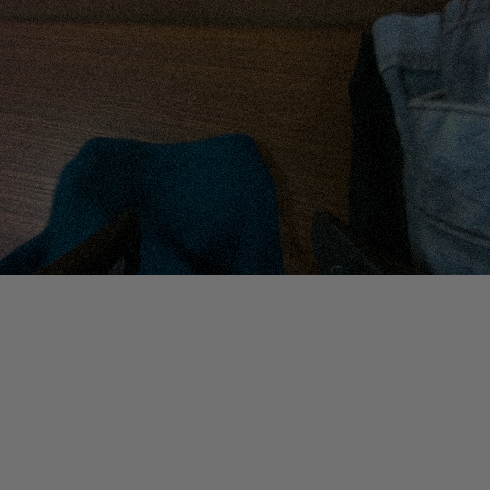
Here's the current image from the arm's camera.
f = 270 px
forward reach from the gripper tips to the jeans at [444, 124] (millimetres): 8
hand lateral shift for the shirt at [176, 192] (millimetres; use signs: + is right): -33
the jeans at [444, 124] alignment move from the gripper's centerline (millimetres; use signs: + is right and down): 69, -35
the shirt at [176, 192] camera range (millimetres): 159
